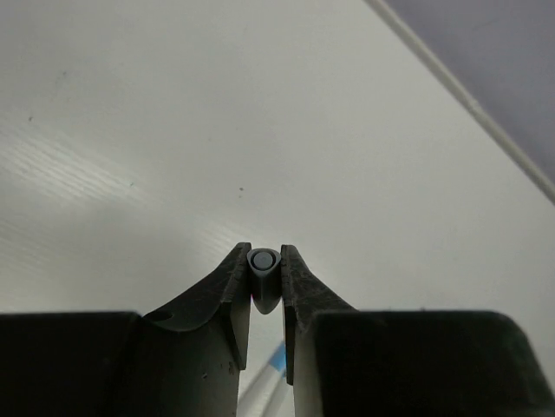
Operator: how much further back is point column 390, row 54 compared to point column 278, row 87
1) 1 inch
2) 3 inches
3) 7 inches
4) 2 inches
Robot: 2
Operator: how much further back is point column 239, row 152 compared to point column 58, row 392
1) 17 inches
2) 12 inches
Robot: 2
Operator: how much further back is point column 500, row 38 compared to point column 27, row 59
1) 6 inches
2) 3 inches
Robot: 1
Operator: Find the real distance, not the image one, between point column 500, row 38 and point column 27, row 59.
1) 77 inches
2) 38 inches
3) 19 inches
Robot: 3
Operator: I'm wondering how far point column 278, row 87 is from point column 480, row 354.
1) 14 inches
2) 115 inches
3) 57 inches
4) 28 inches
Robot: 1
